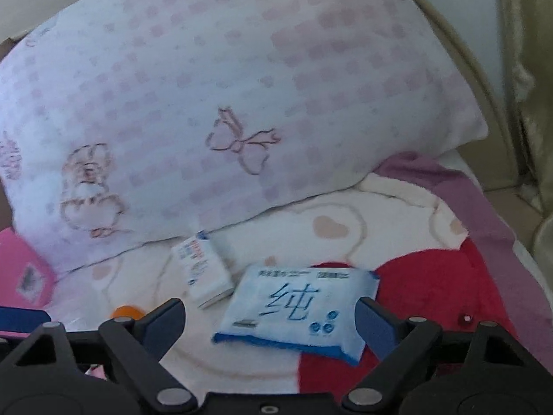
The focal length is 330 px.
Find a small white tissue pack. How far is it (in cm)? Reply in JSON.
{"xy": [203, 273], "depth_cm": 29.9}
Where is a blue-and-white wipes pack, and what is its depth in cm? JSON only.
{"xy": [299, 308], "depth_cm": 24.2}
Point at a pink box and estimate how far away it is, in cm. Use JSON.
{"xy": [3, 273], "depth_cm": 30.0}
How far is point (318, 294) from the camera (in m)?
0.246
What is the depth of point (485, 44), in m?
0.402
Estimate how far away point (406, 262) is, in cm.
25.2
